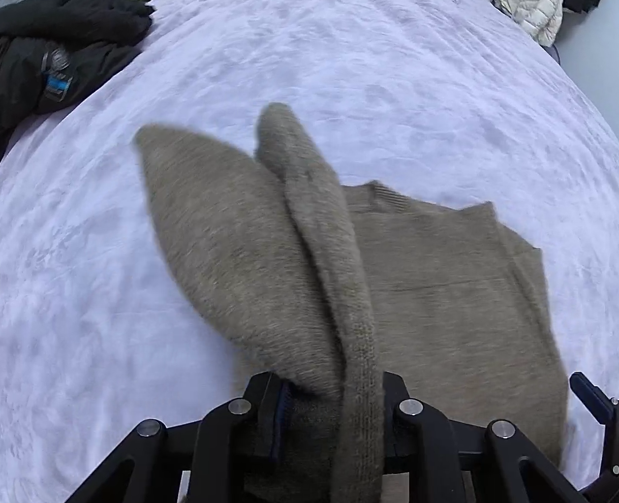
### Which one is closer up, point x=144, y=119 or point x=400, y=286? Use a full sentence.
In this photo, of point x=144, y=119 and point x=400, y=286, the one closer to the camera is point x=400, y=286.

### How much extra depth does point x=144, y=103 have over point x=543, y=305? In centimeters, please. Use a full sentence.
How much farther point x=144, y=103 is than point x=543, y=305 from the camera: 9.5 cm.

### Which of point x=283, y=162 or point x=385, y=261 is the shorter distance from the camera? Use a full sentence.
Depth-wise, of point x=283, y=162 and point x=385, y=261, the nearer is point x=283, y=162.

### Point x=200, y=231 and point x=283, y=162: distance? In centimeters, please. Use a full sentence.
Between point x=200, y=231 and point x=283, y=162, the distance is 5.8 cm.

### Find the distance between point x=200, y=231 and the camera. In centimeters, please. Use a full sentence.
From where the picture was taken, point x=200, y=231 is about 11.4 cm away.

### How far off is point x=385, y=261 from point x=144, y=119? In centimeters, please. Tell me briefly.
Straight-line distance, point x=144, y=119 to point x=385, y=261: 31.5 cm.

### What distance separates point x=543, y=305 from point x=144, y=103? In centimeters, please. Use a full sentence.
The actual distance between point x=543, y=305 and point x=144, y=103 is close to 50.7 cm.

